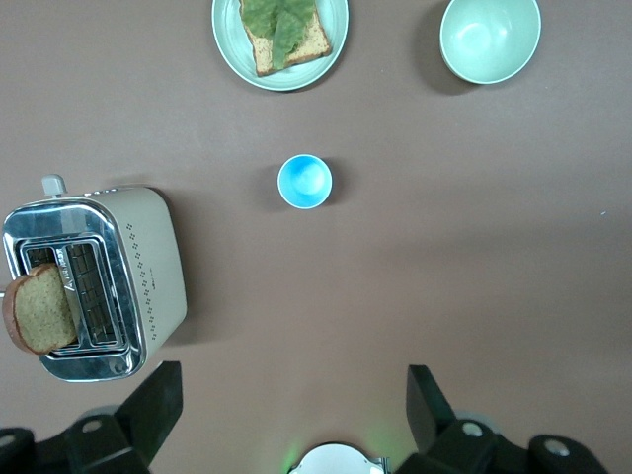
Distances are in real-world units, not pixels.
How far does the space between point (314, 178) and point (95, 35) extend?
1.324 feet

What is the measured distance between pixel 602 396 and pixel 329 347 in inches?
19.93

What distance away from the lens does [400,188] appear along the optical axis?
2.035ft

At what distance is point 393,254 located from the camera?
64.5 cm

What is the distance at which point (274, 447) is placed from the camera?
740 mm

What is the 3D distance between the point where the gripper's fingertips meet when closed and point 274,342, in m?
0.543

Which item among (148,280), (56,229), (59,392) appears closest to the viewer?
(56,229)

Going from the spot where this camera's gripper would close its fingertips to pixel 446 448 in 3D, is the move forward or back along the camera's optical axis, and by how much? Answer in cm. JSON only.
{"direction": "back", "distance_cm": 6.8}

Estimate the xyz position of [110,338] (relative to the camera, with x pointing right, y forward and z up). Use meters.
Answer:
(-0.284, 0.516, -0.132)

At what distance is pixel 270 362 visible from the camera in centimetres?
69.9

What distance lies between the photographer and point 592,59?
22.33 inches

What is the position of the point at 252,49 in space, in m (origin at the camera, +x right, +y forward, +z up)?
(-0.100, 0.571, 0.287)

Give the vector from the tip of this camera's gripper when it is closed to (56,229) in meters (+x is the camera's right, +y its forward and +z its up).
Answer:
(-0.314, 0.304, 0.077)

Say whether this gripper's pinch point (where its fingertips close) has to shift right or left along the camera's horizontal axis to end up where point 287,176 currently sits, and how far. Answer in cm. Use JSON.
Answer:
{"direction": "left", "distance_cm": 3.6}

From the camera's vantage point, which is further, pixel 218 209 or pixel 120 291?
pixel 218 209

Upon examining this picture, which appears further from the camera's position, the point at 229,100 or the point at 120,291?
the point at 229,100

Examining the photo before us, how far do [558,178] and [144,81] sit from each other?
67.4 centimetres

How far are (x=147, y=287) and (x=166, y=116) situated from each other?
0.906 ft

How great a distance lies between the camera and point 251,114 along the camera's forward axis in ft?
1.979

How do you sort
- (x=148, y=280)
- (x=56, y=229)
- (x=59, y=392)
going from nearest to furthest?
(x=56, y=229)
(x=148, y=280)
(x=59, y=392)

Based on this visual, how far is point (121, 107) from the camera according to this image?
23.89 inches

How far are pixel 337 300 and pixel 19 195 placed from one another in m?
0.572

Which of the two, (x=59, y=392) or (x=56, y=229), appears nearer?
(x=56, y=229)

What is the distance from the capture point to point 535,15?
20.21 inches

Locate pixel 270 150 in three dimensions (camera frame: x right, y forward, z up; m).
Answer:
(-0.079, 0.615, 0.146)

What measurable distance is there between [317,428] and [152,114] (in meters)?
0.629

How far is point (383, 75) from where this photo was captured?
583 mm
